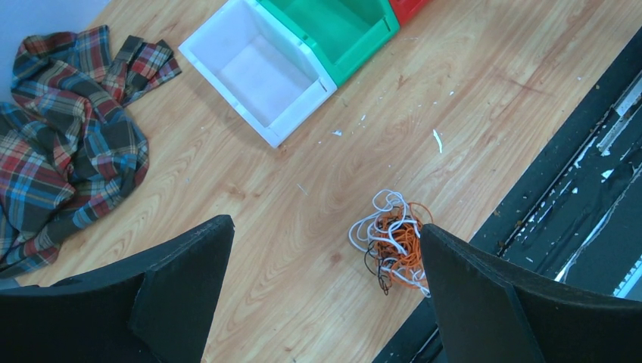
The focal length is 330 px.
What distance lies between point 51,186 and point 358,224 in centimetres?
43.4

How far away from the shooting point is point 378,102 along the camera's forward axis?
463 millimetres

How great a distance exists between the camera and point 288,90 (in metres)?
0.484

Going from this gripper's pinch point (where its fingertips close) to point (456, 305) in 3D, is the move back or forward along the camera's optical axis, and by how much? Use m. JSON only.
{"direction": "back", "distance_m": 0.045}

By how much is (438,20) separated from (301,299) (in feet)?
1.442

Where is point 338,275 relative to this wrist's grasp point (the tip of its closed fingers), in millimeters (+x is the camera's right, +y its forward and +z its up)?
(15, 278, -100)

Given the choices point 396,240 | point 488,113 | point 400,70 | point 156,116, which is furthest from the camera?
point 156,116

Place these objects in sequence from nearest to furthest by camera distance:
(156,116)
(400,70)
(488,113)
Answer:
(488,113)
(400,70)
(156,116)

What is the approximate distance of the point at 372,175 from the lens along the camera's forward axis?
17.51 inches

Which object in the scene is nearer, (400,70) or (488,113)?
(488,113)

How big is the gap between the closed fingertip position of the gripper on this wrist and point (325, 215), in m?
0.295

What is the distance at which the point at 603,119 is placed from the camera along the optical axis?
417mm

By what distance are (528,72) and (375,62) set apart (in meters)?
0.209

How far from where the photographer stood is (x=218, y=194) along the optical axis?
471 millimetres

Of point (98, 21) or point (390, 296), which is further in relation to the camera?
point (98, 21)

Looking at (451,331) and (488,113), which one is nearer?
(451,331)

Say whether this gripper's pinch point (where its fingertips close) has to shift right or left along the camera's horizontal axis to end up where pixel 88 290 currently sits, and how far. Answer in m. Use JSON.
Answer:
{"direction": "left", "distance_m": 0.045}

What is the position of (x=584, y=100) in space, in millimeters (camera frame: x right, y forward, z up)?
(339, 426, 112)

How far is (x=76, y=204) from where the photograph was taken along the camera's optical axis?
1.575 feet

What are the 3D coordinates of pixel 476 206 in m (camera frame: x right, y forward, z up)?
(0.192, 0.418, -0.027)

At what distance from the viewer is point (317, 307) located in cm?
42.3

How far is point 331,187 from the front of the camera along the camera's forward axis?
45.0 centimetres

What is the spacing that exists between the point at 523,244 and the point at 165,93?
55.9cm

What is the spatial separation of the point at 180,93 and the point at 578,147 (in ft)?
1.873

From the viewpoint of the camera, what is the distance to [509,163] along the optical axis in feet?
1.386

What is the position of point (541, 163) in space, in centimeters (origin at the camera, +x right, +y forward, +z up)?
(27.8, 42.0, 2.7)

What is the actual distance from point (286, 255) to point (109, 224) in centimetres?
27.9
